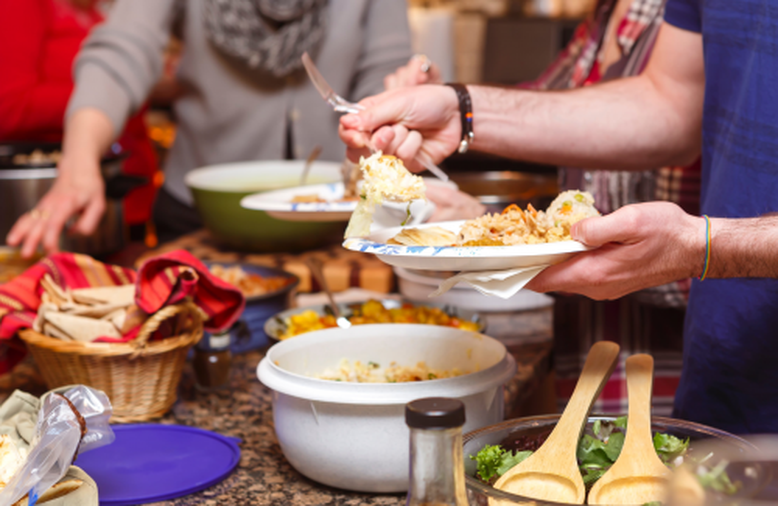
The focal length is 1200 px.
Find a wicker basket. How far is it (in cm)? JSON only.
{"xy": [125, 363], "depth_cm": 145.0}
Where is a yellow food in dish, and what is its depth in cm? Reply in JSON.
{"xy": [375, 318], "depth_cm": 164.5}
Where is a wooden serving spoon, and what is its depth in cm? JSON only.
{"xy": [562, 441], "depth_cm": 115.1}
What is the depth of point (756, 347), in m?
1.437
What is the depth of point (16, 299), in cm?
150.5
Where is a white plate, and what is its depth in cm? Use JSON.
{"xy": [461, 253], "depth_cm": 115.3}
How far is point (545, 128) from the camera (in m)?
1.667
